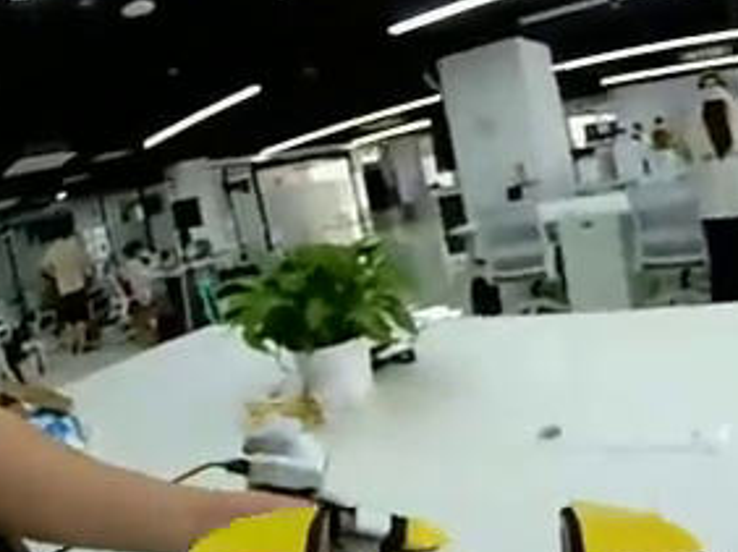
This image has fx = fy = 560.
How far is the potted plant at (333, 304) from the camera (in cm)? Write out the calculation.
Actual size ≈ 25.1 cm
Opposite edges: (288, 349), (383, 255)
Size in the image = √((383 - 288)² + (349 - 255)²) = 134 px
Depth = focal length × actual size / size in the image = 560 × 25.1 / 134 = 104.9 cm
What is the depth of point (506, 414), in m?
0.864
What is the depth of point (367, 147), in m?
5.299
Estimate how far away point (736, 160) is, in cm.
246.8
